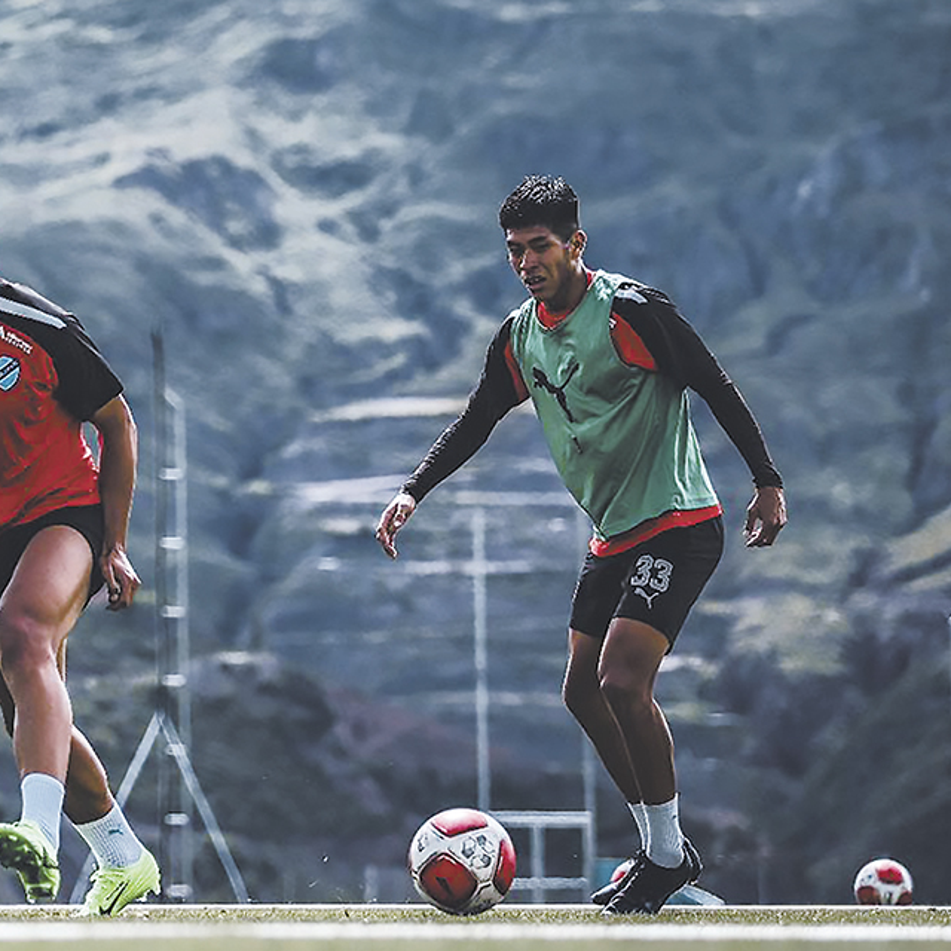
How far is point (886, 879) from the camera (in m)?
27.219
